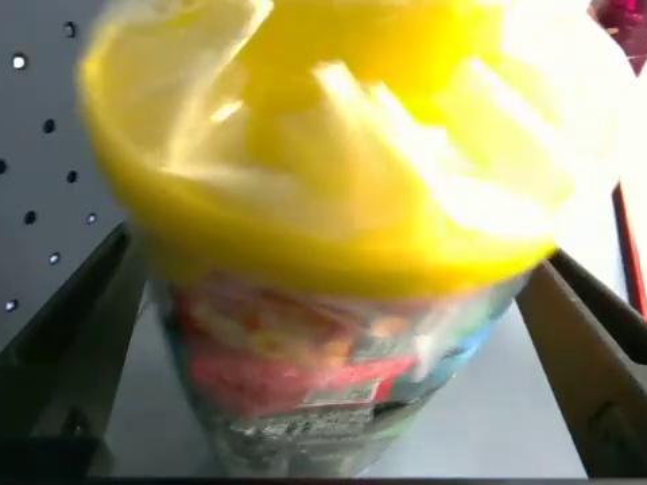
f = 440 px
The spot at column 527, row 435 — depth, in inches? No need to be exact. 9 in
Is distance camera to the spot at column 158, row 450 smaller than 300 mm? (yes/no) yes
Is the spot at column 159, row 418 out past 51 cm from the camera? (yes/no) no
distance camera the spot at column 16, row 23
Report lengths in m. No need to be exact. 0.14 m
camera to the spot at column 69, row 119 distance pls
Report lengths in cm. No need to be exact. 17 cm
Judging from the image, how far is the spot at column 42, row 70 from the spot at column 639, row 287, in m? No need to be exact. 0.36 m
